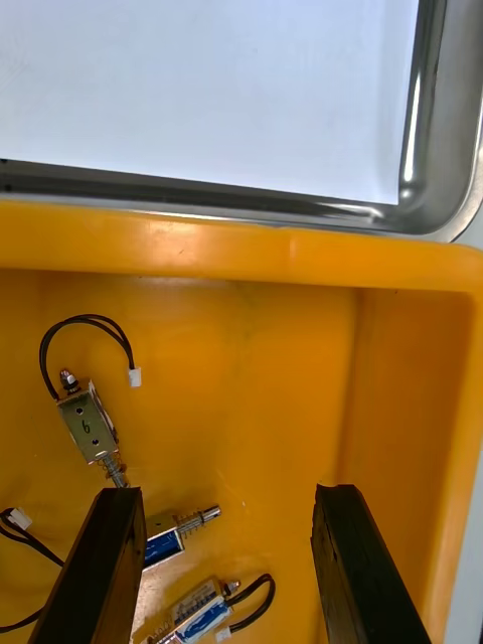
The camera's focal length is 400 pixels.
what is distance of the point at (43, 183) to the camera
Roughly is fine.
15 centimeters

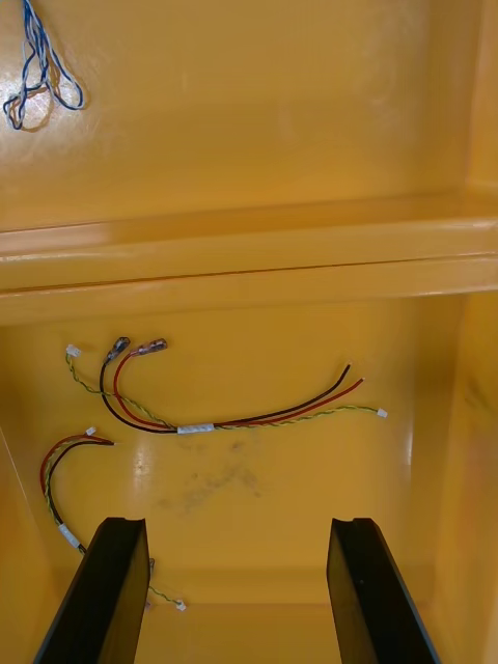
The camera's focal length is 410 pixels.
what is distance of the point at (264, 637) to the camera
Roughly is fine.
31 centimeters

